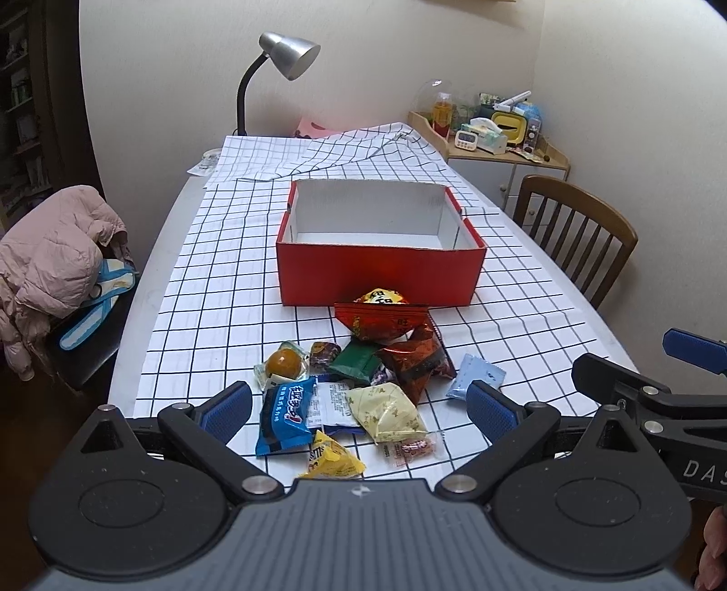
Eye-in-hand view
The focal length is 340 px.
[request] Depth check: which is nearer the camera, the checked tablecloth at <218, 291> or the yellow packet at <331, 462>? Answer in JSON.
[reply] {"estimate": "yellow packet"}
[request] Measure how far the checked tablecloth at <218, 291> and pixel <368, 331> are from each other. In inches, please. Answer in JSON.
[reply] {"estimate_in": 10.1}
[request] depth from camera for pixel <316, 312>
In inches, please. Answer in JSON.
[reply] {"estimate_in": 19.1}
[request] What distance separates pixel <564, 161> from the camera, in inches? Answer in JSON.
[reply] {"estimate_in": 44.9}
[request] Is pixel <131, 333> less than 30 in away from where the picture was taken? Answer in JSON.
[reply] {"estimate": true}
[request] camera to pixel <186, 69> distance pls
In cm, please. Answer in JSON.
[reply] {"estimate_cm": 87.1}
